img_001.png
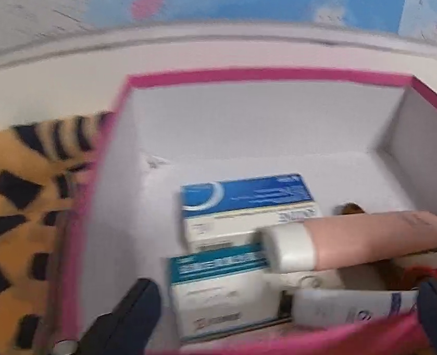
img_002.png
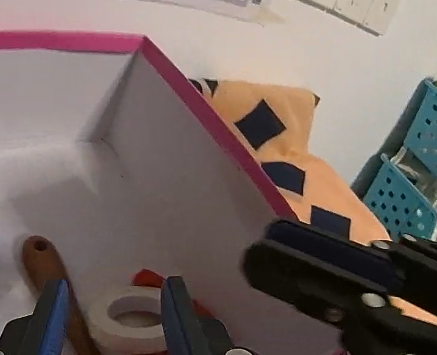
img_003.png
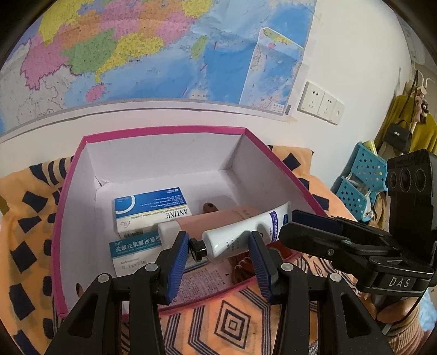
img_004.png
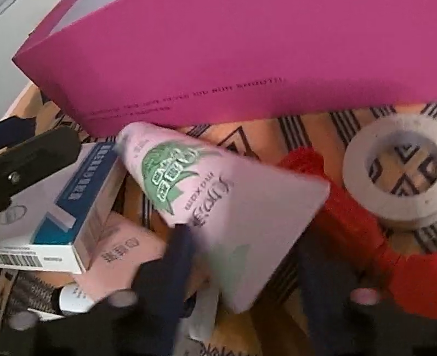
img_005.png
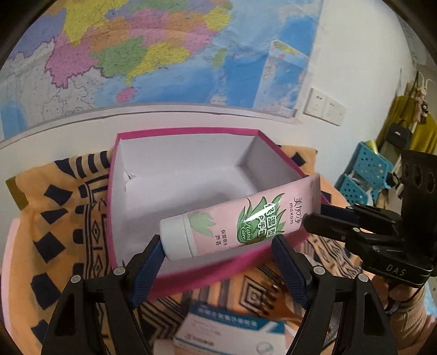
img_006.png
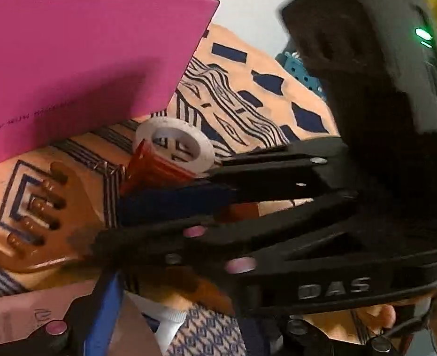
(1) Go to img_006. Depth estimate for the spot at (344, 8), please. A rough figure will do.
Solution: I'd say 3 inches.
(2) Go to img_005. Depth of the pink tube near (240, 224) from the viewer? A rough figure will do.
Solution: About 5 inches from the camera.
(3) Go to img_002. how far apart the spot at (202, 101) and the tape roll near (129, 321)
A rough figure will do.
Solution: Just about 5 inches.
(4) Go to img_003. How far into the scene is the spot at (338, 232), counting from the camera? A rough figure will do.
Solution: Its depth is about 5 inches.
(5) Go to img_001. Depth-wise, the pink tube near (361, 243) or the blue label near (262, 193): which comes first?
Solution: The pink tube, by the look of it.
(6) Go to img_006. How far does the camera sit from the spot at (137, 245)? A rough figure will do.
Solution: 4 inches from the camera.
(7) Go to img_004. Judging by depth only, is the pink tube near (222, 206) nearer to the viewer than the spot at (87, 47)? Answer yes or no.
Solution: yes
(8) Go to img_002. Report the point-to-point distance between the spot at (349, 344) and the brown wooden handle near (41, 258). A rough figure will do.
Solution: It comes to 7 inches.
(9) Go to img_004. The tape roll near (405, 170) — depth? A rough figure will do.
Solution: The camera is 6 inches from the tape roll near (405, 170).
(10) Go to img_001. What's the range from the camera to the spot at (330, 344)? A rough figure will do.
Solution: I'd say 4 inches.
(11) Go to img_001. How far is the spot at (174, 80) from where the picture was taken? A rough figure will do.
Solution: The spot at (174, 80) sits about 11 inches away.
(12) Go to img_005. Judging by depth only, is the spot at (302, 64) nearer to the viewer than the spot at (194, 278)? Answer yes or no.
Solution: no
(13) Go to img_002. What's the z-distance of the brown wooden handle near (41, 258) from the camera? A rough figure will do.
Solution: It's about 8 inches away.
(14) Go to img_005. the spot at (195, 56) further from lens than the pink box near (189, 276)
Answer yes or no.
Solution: yes
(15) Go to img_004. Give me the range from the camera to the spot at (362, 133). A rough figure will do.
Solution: The depth is 6 inches.
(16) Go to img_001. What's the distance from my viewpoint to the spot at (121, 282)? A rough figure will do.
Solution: Somewhere near 8 inches.
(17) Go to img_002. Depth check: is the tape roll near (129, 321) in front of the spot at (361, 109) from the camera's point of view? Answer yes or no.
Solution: yes
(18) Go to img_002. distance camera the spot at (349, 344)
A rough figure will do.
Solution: Roughly 4 inches from the viewpoint.
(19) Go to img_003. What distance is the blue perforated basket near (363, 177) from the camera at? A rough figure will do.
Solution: 25 inches from the camera.
